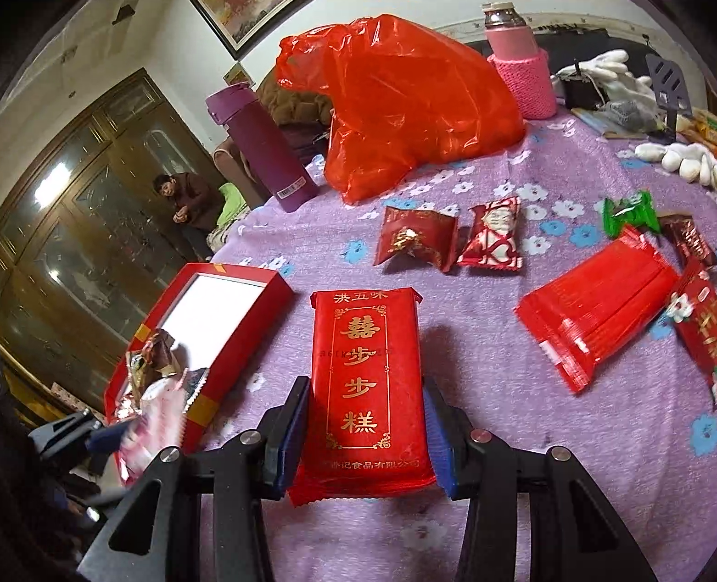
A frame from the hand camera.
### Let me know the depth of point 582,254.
~0.141 m.

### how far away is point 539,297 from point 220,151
~1.400 m.

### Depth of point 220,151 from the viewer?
~1.103 m.

